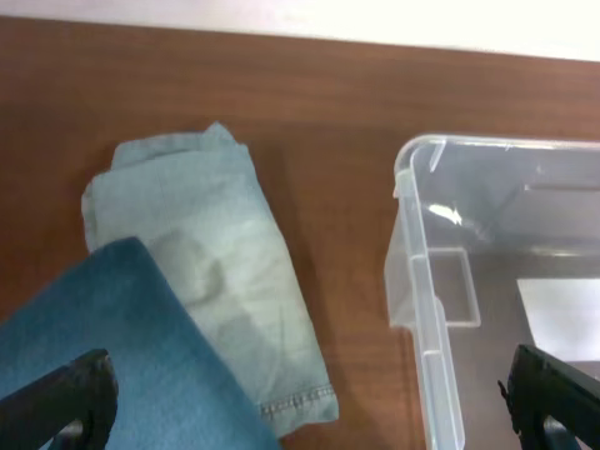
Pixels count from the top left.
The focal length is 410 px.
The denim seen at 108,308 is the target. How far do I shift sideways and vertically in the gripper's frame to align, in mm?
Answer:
Move 120 mm to the left and 73 mm down.
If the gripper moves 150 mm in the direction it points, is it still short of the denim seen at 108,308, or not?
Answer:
No
